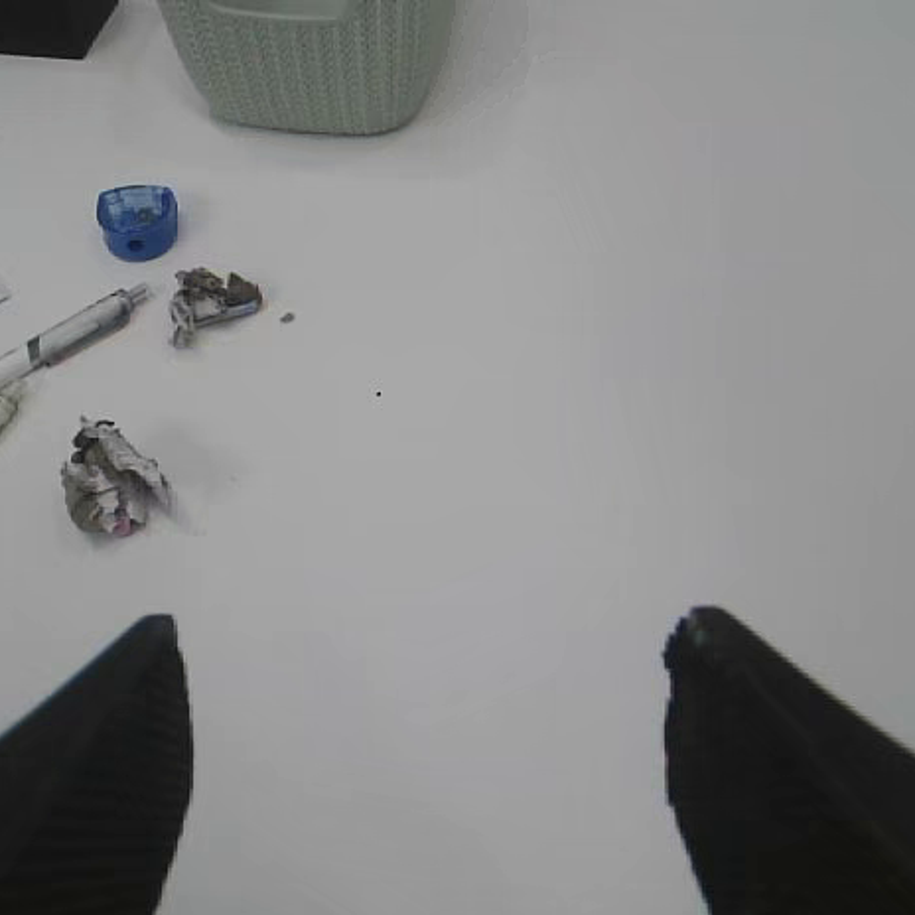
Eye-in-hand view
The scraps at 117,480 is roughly 4.0 centimetres across.
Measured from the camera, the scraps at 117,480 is 37.7 centimetres away.
